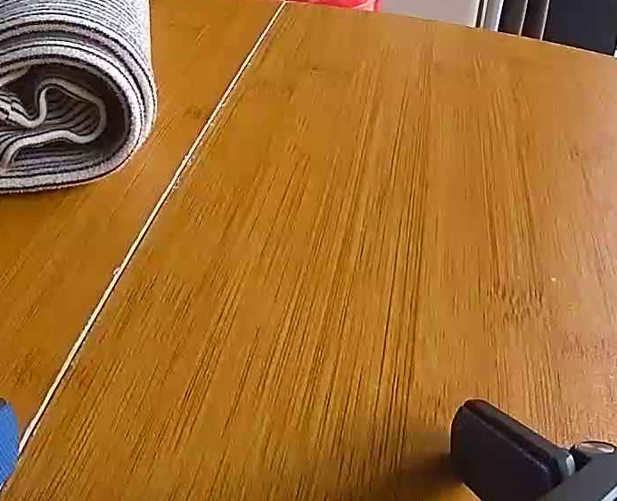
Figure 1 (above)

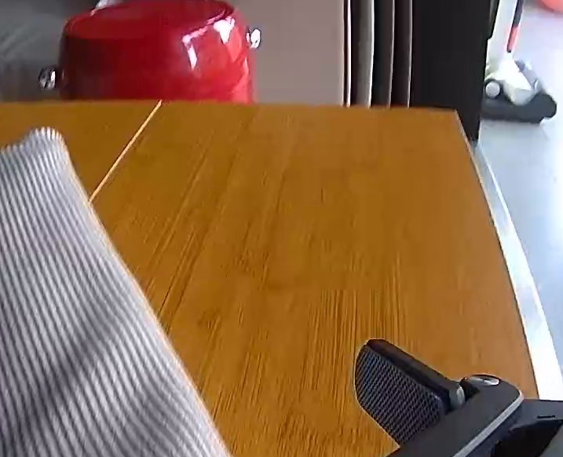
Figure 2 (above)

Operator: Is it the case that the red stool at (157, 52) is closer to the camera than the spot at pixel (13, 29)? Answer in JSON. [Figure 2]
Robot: {"value": true}
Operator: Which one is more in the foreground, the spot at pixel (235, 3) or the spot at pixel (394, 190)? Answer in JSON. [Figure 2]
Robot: {"value": "spot at pixel (394, 190)"}
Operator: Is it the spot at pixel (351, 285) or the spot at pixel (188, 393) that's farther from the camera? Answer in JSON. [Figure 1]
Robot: {"value": "spot at pixel (351, 285)"}
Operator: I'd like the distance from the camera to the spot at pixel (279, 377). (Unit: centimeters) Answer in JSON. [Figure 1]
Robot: {"value_cm": 17.1}
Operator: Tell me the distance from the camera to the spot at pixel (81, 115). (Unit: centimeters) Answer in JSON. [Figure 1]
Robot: {"value_cm": 21.9}
